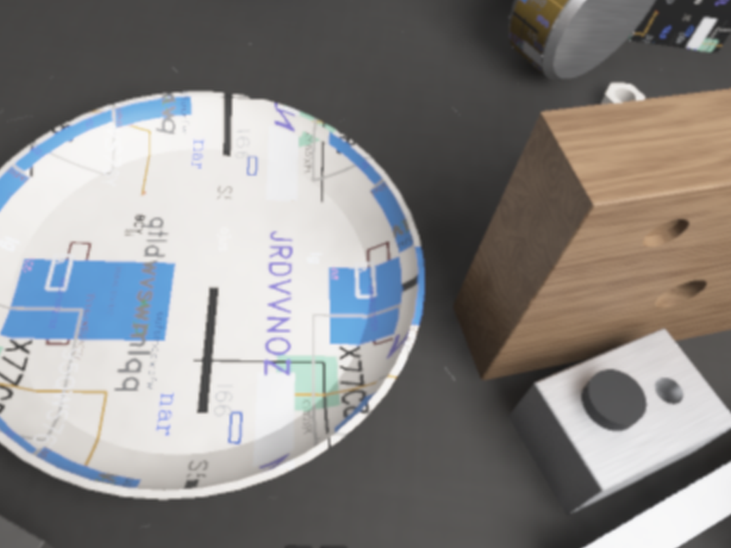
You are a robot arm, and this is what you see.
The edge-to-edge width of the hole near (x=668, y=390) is 1.1 centimetres.
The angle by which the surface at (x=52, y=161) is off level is 46°.
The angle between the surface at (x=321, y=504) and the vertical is 90°.
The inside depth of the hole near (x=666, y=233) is 0.4 centimetres.
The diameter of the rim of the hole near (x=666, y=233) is 1.4 centimetres.
